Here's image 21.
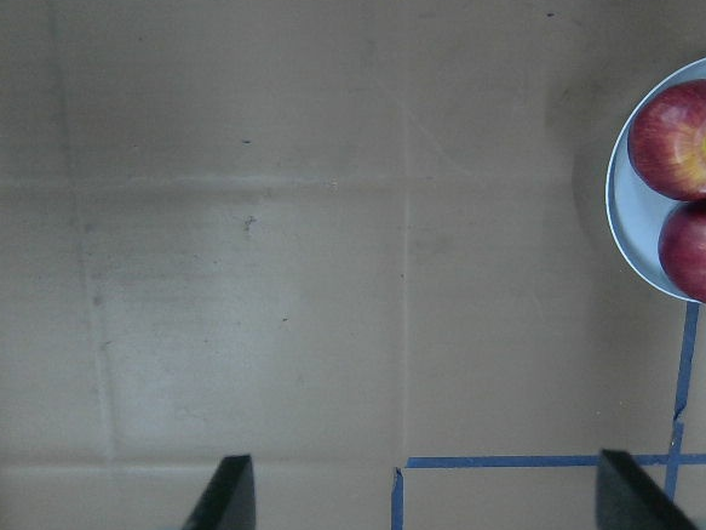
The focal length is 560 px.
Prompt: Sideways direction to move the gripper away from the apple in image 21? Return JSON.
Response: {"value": "left"}

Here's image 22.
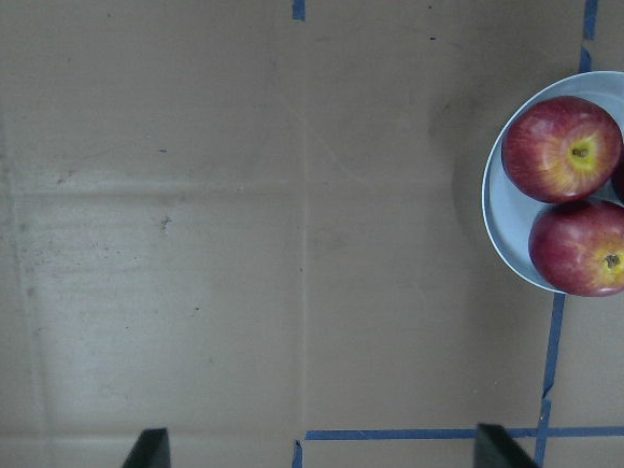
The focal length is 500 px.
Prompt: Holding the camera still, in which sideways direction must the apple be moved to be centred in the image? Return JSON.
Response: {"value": "left"}

